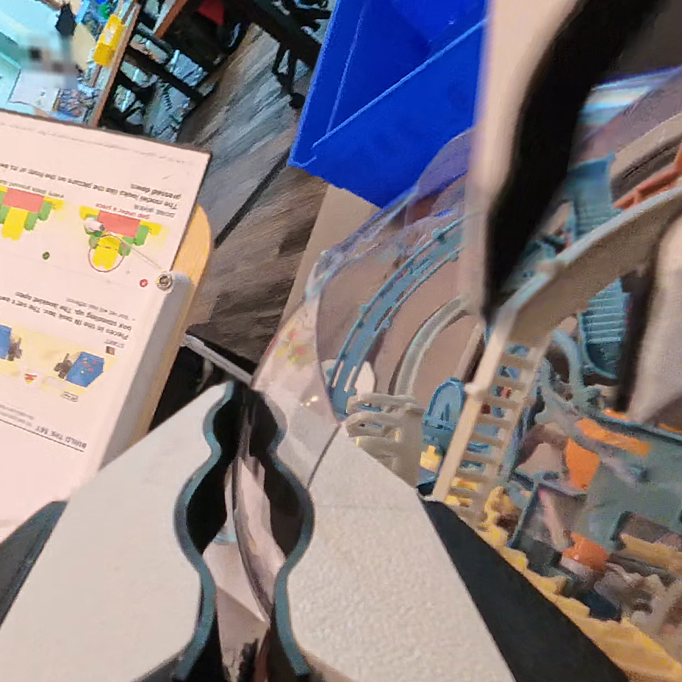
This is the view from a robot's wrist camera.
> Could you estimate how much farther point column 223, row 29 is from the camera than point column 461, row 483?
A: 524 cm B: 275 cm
B
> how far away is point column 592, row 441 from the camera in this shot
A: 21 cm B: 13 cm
B
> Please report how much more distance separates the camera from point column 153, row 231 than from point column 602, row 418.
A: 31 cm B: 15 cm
A
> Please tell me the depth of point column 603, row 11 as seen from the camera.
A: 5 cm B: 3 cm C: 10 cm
C
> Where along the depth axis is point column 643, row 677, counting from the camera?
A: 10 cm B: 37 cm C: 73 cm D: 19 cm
A
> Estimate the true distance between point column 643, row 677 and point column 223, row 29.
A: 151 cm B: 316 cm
B
